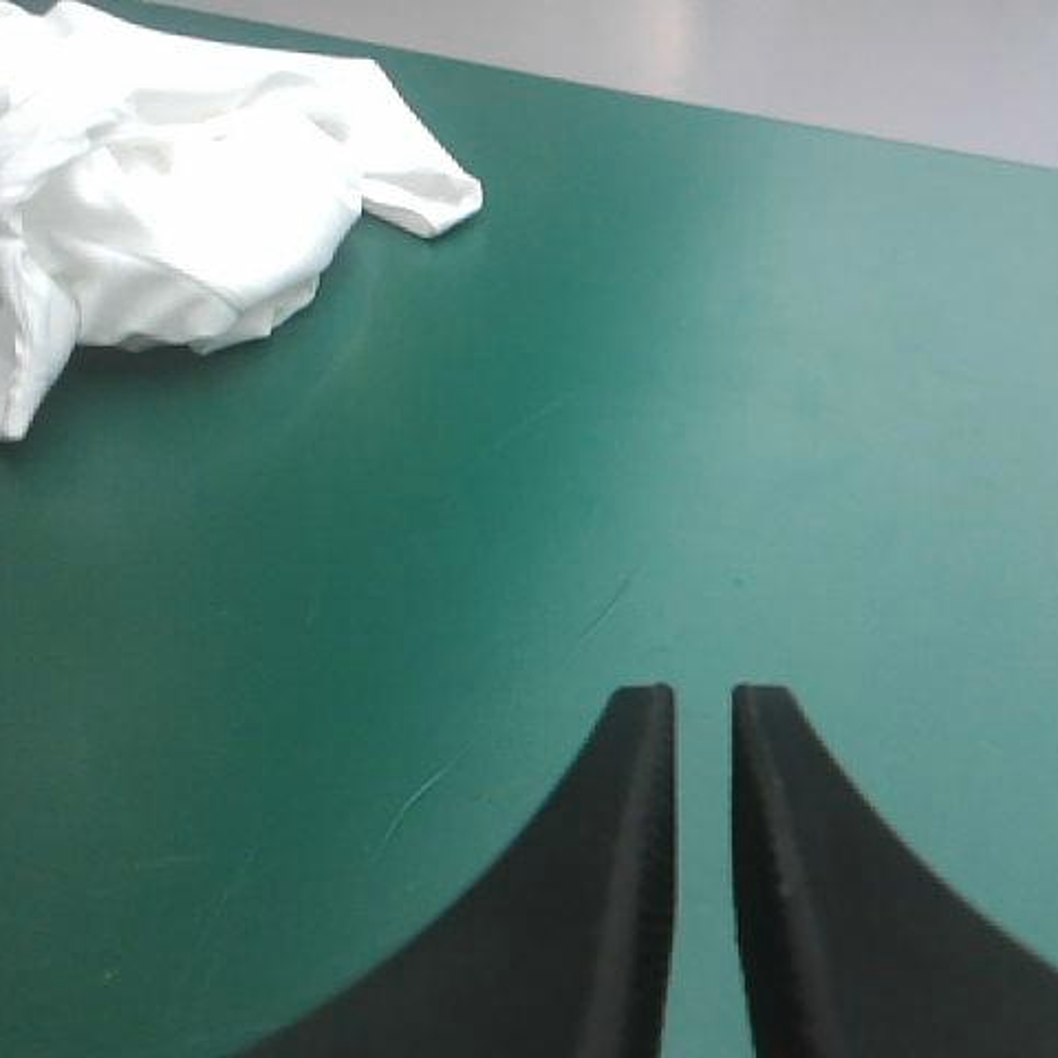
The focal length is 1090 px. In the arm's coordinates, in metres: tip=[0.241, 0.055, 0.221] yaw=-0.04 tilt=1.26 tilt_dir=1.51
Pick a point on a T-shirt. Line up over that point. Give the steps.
T-shirt: pixel (155, 188)
Going straight down, the gripper lands: below the picture
Gap right in the picture ≈ -0.183 m
Gap up in the picture ≈ 0.283 m
Picture right, in the arm's axes = (cos(yaw), sin(yaw)) = (cos(-0.04), sin(-0.04)) = (0.999, -0.040)
Picture up, in the arm's axes = (-sin(yaw), cos(yaw)) = (0.040, 0.999)
Move = gap right * picture right + gap up * picture up = -0.183 * (0.999, -0.040) + 0.283 * (0.040, 0.999) = (-0.171, 0.290) m
New position = tip + move = (0.241, 0.055) + (-0.171, 0.290) = (0.070, 0.345) m
Distance to move = sqrt((-0.171)^2 + 0.290^2) = 0.337 m
Already lined up (within 0.02 m)? 0.337 >= 0.02, so no
